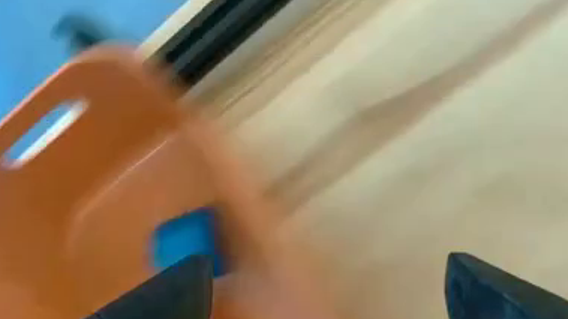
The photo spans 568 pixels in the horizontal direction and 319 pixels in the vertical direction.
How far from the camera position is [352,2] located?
256mm

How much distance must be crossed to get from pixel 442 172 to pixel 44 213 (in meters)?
0.211

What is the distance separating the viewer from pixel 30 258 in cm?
25.6

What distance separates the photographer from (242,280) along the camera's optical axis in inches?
9.87

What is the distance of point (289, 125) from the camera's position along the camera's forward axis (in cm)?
25.7

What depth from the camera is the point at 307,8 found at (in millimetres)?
264

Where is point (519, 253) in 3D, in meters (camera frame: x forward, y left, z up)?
(0.211, -0.104, -0.042)

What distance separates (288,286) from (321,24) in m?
0.137

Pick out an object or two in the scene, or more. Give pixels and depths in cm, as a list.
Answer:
- blue block (185, 237): 24.5 cm

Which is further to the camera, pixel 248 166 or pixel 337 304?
pixel 248 166

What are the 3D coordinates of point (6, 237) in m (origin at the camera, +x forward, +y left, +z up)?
(0.246, 0.142, -0.040)

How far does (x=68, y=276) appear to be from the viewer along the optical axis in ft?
0.895

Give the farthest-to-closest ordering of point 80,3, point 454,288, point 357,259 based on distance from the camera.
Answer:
point 80,3 → point 357,259 → point 454,288

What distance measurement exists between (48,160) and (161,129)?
0.059 meters

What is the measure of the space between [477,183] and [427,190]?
2.2cm

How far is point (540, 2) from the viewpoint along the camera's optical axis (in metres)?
0.225

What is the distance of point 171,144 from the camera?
0.905 ft

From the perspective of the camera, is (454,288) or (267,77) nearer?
(454,288)
